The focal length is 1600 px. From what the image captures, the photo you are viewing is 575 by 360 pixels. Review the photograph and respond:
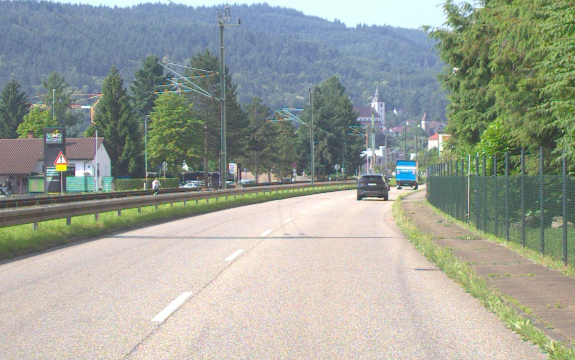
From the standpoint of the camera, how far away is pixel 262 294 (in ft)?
65.7

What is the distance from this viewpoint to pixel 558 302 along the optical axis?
17806mm

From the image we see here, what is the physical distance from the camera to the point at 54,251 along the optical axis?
29.3 meters

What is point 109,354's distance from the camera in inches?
526

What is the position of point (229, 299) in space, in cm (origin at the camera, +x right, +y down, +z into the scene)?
(-70, 143, 1932)

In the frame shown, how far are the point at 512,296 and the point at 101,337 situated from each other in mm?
5613

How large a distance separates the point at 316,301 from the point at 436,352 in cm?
526

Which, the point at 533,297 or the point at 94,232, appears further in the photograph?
the point at 94,232

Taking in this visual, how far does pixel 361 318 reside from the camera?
16.8 metres

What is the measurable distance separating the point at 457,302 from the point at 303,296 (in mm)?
1913

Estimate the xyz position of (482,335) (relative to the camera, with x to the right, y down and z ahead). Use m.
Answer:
(1.86, 1.47, 15.26)

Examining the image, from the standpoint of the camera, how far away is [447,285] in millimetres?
21829

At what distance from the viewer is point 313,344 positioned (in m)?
14.4

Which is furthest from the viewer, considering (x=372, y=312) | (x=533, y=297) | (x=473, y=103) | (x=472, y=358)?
(x=473, y=103)

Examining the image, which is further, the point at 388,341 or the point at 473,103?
the point at 473,103

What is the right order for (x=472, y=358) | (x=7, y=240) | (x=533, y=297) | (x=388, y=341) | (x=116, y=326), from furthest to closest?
(x=7, y=240), (x=533, y=297), (x=116, y=326), (x=388, y=341), (x=472, y=358)

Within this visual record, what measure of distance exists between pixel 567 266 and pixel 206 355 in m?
11.9

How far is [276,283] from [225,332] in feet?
22.3

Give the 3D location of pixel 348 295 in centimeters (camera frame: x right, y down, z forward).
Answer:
(76, 143, 1997)

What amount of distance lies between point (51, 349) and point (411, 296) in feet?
23.1

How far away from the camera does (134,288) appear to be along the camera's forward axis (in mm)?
20930

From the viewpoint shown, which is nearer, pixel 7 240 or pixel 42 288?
pixel 42 288

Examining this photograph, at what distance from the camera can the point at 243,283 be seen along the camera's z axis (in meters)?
22.0
